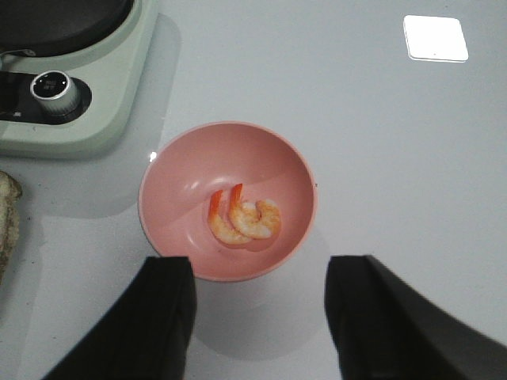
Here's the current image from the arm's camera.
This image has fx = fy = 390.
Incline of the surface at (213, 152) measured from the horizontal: 60°
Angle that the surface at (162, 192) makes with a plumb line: 25°
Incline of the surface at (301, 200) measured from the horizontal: 65°
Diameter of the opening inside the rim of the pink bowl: 128 mm
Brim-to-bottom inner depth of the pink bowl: 50 mm
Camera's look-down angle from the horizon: 64°
